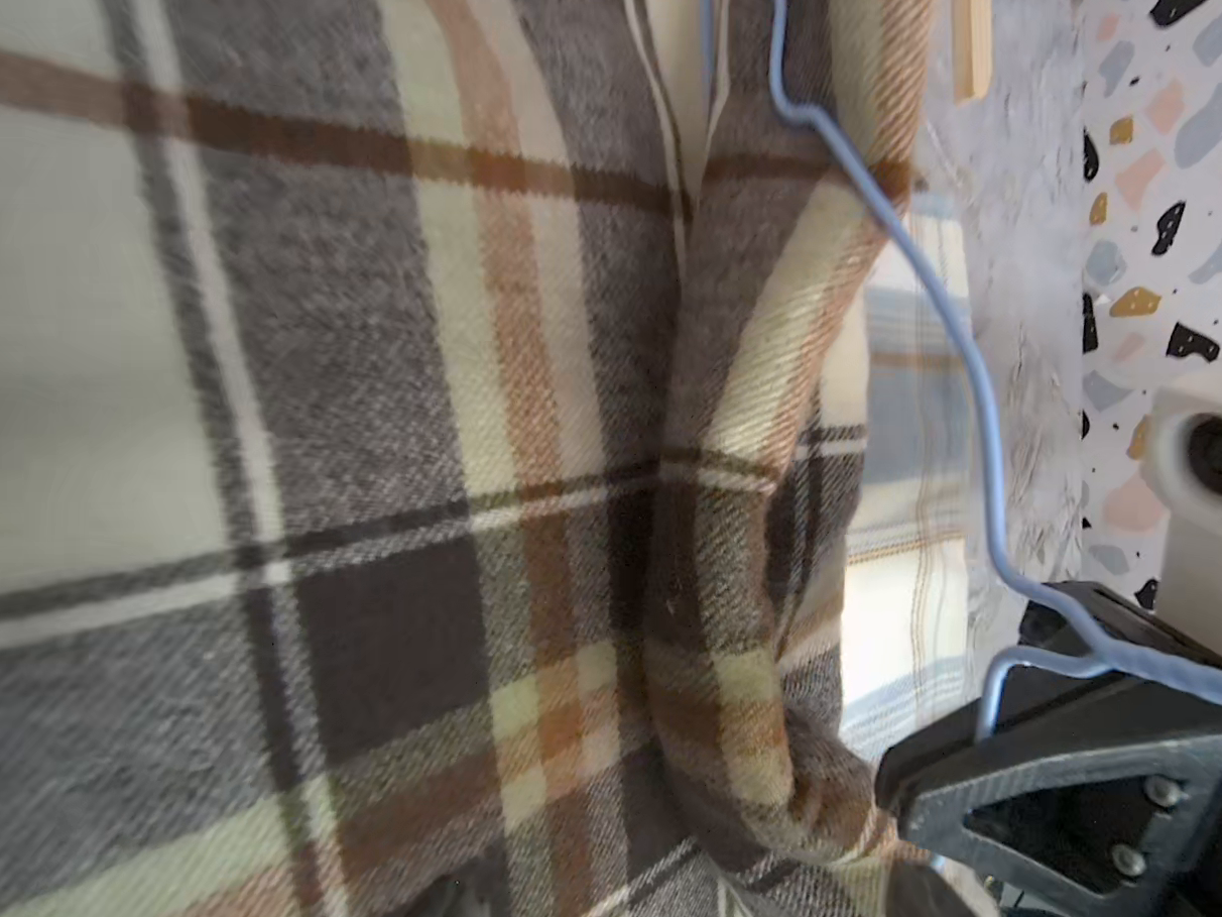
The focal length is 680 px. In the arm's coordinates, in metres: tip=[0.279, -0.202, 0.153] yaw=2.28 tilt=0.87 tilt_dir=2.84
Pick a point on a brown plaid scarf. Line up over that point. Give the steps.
Brown plaid scarf: pixel (301, 450)
Where the gripper would land: (398, 723)
Error right in the picture ≈ -0.020 m
Error up in the picture ≈ 0.062 m
Picture right, in the arm's axes = (cos(yaw), sin(yaw)) = (cos(2.28), sin(2.28)) = (-0.651, 0.759)
Picture up, in the arm's axes = (-sin(yaw), cos(yaw)) = (-0.759, -0.651)
Move = error right × picture right + error up × picture up = -0.020 × (-0.651, 0.759) + 0.062 × (-0.759, -0.651) = (-0.034, -0.056) m
Target = tip + move = (0.279, -0.202) + (-0.034, -0.056) = (0.245, -0.258) m
Length of the move = √((-0.034)² + (-0.056)²) = 0.066 m
Lined up to begin with (within 0.02 m)? 0.066 ≥ 0.02, so no
